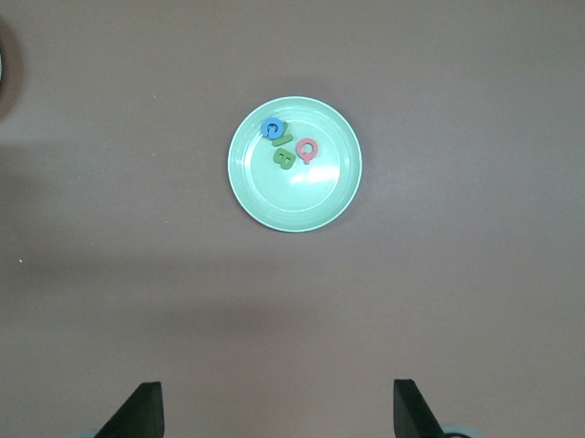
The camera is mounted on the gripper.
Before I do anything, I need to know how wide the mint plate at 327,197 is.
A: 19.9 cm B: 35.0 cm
A
